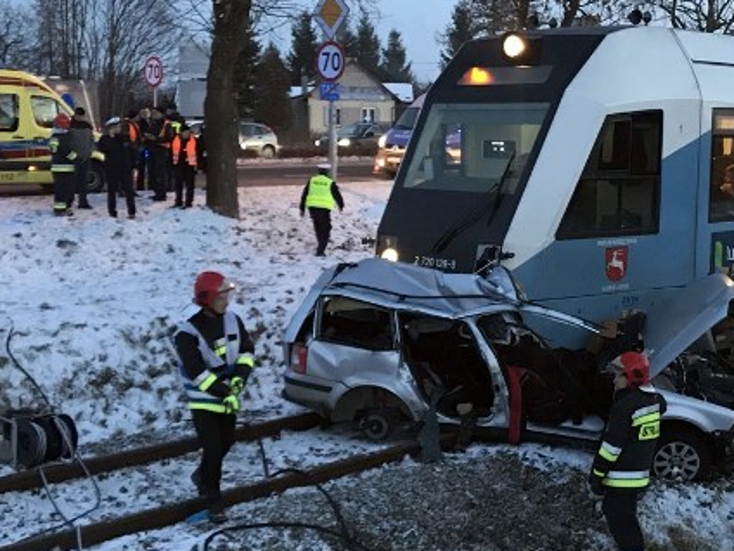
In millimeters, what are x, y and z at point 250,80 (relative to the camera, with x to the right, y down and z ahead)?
(-5830, -9835, 55715)

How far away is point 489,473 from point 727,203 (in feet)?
13.6

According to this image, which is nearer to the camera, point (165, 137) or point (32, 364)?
point (32, 364)

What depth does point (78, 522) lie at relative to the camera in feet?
25.2

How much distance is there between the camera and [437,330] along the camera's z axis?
9087 mm

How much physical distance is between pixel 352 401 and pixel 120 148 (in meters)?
8.15

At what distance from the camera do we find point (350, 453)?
8984 mm

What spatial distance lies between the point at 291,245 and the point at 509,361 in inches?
304

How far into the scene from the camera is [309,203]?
51.9ft

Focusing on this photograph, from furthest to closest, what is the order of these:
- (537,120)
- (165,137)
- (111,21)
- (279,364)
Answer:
(111,21), (165,137), (279,364), (537,120)

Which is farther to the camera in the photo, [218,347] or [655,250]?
[655,250]

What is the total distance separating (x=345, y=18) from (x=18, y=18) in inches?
2166

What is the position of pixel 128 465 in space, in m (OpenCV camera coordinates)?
(-1.90, 1.52, 8.95)

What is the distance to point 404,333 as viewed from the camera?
9059 mm

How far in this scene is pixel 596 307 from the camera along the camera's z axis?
32.0 ft

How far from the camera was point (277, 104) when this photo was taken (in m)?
70.7

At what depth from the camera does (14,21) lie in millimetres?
64454

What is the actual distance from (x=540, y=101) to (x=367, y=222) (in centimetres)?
918

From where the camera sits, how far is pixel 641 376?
23.0 ft

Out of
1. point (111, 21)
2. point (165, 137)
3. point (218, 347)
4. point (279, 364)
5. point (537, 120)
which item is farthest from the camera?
point (111, 21)

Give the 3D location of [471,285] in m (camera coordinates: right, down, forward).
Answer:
(0.87, 0.08, 8.99)

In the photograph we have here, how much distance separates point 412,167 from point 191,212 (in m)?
6.50

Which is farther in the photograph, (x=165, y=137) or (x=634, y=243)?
(x=165, y=137)
